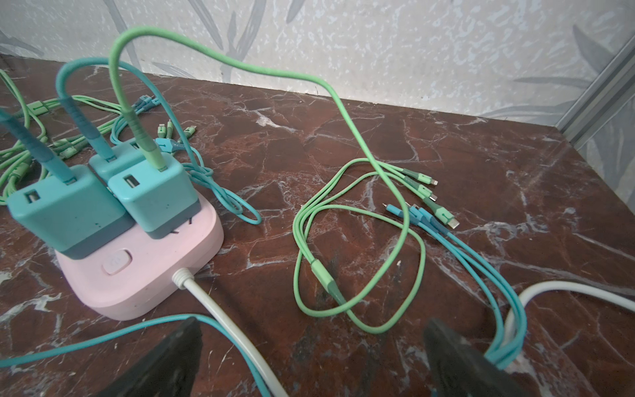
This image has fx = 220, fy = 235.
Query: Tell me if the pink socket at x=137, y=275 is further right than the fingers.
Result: no
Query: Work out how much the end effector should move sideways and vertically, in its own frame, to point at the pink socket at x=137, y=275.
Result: left 11.2 cm, then down 2.2 cm
